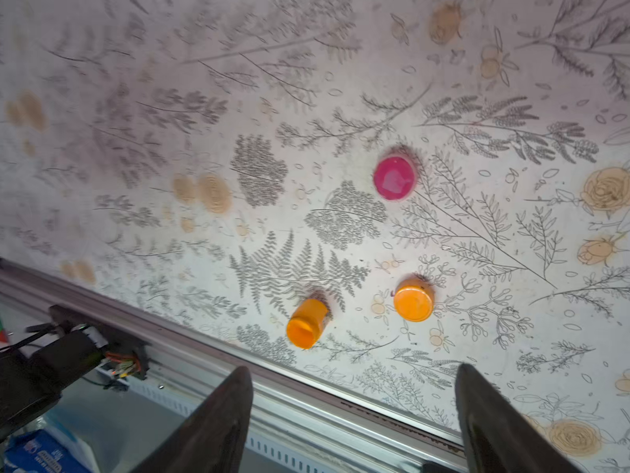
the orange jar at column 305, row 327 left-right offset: left by 0.044 metres
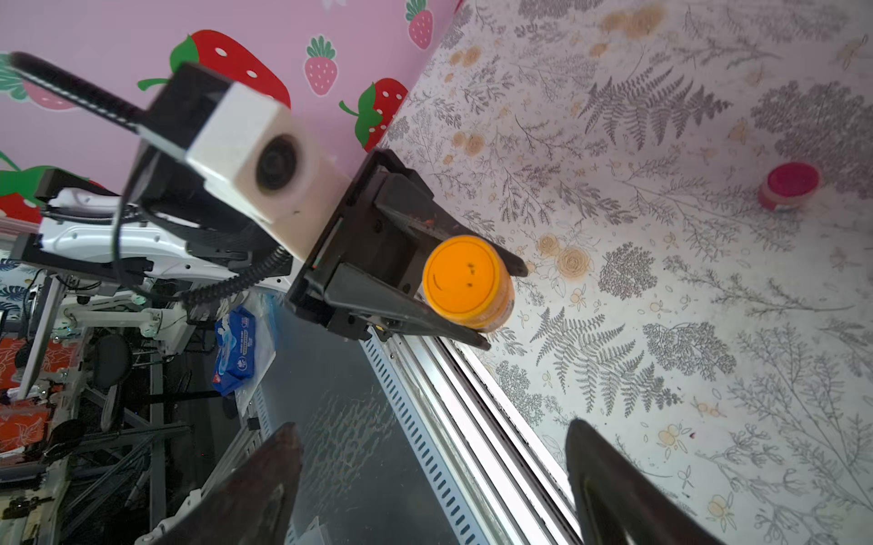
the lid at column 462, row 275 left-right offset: right by 0.011 metres
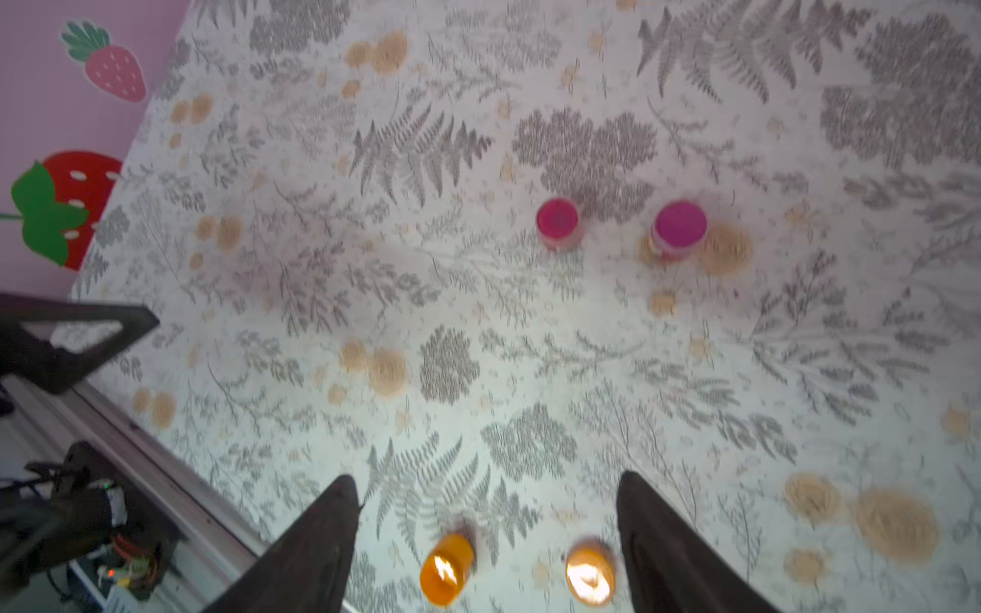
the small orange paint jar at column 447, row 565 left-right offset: left by 0.028 metres
